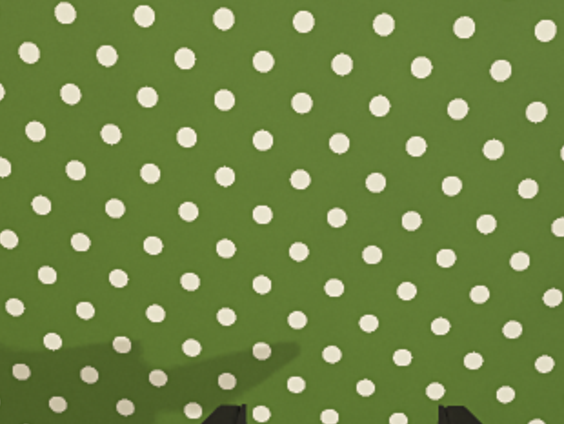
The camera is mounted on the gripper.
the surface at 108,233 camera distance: 20.1 cm.
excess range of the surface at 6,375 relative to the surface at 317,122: 3.3 cm.
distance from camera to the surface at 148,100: 18.9 cm.
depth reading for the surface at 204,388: 21.0 cm.
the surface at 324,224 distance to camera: 19.1 cm.
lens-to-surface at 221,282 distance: 20.0 cm.
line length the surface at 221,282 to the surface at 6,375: 8.2 cm.
